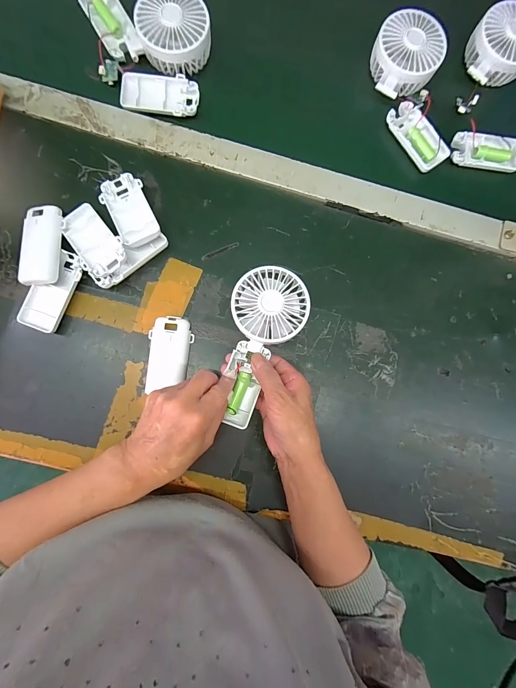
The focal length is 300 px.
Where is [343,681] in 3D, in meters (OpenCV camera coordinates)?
(0.059, 0.231, 0.204)

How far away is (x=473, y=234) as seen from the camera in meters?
0.398

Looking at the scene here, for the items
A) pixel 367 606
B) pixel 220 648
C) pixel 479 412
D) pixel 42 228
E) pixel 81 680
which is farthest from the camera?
pixel 479 412

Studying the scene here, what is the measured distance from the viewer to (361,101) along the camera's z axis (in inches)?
16.79

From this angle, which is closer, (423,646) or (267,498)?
(267,498)

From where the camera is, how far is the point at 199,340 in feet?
1.200

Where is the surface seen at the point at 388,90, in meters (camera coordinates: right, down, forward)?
(0.171, -0.331, 0.388)

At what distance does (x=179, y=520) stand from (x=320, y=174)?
42.9cm

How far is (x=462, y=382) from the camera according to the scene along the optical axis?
387 millimetres

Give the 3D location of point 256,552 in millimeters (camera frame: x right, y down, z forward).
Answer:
(-2, 190, 271)

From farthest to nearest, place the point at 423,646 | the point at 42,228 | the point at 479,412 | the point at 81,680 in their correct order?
the point at 423,646, the point at 479,412, the point at 42,228, the point at 81,680

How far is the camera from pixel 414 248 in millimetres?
399

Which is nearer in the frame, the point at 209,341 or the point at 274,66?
the point at 209,341

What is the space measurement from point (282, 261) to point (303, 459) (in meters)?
0.240

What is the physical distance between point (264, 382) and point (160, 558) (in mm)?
175

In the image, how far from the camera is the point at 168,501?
29.4cm

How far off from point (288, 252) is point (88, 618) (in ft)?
1.260

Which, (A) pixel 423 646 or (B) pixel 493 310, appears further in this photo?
(A) pixel 423 646

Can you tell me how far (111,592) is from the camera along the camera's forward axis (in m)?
0.208

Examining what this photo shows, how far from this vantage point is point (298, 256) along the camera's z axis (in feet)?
1.269

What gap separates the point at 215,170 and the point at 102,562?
0.422m

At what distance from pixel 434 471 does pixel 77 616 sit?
0.381m

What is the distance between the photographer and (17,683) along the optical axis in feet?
0.493
